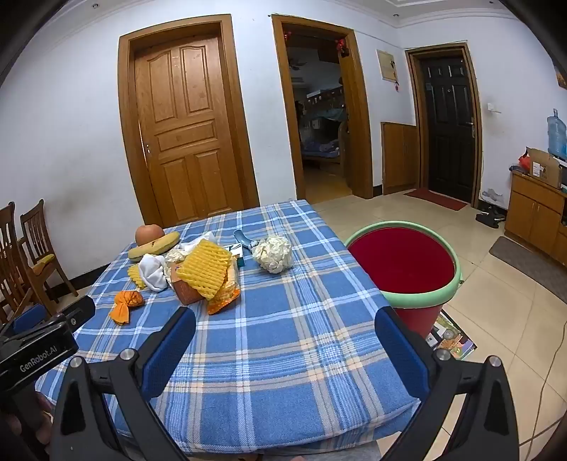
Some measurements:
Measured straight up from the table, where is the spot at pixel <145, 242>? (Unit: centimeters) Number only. 3.2
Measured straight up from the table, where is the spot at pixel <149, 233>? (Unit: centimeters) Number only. 4.6
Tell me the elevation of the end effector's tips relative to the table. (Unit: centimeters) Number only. 9.2
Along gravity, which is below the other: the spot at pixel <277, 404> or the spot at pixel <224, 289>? spot at pixel <277, 404>
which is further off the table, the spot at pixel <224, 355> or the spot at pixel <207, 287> spot at pixel <207, 287>
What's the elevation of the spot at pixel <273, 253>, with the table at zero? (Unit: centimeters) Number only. 3.8
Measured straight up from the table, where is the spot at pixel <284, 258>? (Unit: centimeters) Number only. 2.8
